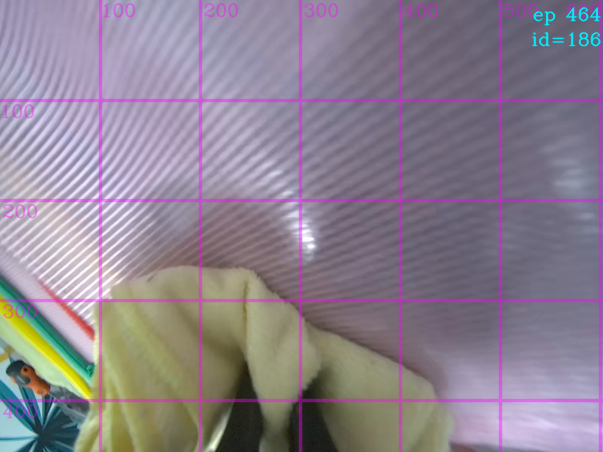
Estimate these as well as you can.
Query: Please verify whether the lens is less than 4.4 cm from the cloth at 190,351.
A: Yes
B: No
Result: B
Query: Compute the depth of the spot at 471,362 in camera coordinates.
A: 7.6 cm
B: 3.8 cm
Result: A
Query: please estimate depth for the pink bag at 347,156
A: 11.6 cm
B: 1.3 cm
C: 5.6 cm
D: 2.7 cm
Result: C
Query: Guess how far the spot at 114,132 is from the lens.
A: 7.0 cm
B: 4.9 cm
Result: A
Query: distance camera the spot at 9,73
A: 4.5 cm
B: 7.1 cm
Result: B
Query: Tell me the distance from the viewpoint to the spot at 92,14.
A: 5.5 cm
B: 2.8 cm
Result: A
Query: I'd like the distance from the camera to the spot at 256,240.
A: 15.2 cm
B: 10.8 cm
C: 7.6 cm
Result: C
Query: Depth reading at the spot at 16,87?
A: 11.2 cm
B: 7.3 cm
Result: B
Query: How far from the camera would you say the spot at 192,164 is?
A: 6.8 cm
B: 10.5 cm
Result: A
